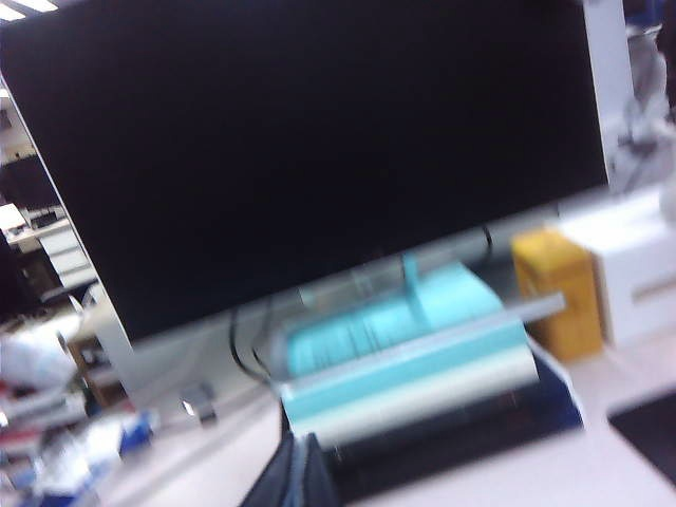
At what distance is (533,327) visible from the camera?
55.4 cm

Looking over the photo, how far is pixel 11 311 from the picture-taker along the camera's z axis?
797 mm

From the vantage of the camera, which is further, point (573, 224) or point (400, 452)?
point (573, 224)

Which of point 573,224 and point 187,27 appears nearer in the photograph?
point 187,27

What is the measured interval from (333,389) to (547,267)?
26.0 centimetres

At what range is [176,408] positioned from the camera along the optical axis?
0.707 metres

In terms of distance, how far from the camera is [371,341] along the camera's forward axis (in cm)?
53.3

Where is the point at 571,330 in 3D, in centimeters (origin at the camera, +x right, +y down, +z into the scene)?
(25.4, 8.7, 53.8)

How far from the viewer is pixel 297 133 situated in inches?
18.02

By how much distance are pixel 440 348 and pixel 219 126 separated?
303mm

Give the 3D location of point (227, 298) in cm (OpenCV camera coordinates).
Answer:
(-11.9, 4.8, 49.3)

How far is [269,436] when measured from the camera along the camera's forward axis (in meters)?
0.594

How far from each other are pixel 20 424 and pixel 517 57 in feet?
2.702

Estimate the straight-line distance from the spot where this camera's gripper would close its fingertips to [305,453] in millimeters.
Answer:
9

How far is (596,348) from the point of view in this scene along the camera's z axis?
551mm

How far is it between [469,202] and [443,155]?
5.8 centimetres

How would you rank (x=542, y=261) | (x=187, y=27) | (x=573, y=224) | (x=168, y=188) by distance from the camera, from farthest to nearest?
(x=573, y=224) → (x=542, y=261) → (x=168, y=188) → (x=187, y=27)

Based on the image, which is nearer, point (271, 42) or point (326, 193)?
point (271, 42)

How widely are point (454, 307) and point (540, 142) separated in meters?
0.199

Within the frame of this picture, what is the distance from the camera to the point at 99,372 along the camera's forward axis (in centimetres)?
73.8

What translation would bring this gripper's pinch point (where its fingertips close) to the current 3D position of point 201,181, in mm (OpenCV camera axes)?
(-127, -104, 361)

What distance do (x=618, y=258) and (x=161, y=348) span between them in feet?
1.937

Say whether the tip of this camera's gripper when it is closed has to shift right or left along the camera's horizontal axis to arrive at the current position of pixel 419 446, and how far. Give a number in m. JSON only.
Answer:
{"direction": "right", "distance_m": 0.081}

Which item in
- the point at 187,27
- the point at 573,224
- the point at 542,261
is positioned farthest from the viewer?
the point at 573,224

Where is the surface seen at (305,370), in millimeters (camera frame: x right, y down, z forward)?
(-41, 127, 517)

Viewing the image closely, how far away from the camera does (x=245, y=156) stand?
1.498ft

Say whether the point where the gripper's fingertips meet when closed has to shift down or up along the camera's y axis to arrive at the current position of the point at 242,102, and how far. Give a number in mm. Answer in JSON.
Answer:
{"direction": "up", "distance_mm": 174}
